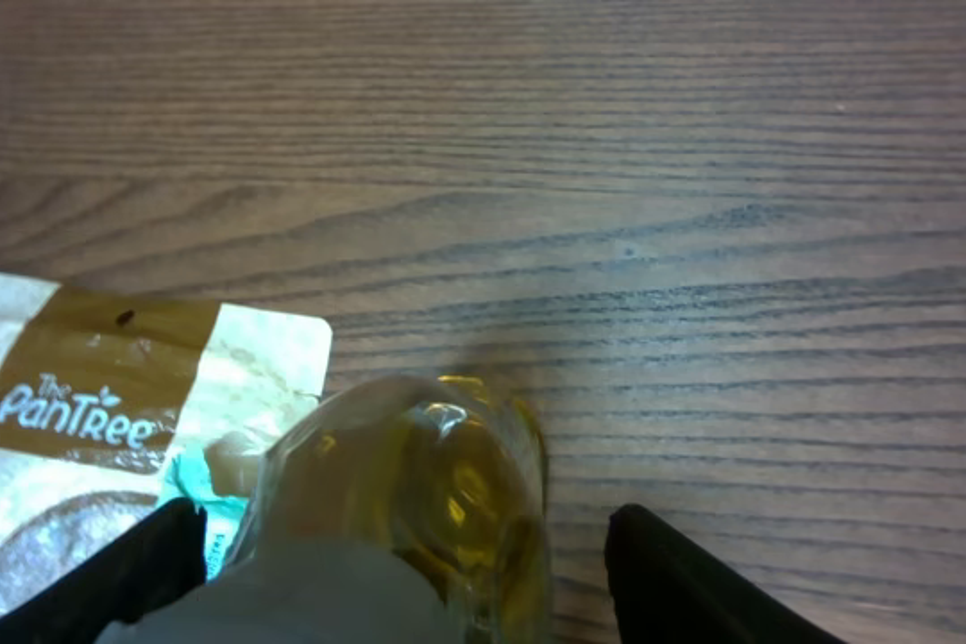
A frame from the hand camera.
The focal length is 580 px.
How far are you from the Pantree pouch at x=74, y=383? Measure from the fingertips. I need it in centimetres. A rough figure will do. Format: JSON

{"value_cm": 16}

